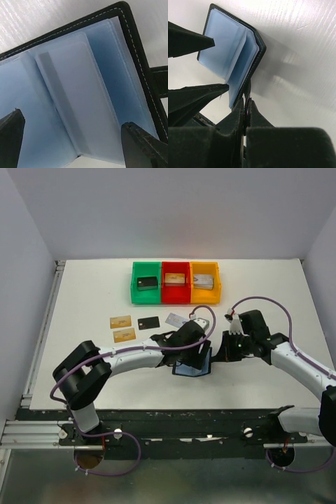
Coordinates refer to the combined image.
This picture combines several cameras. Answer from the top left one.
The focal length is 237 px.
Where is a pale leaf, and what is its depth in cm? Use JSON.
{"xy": [73, 95], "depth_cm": 16.2}
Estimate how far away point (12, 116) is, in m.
0.15
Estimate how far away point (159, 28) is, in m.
0.20
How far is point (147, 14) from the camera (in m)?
0.19
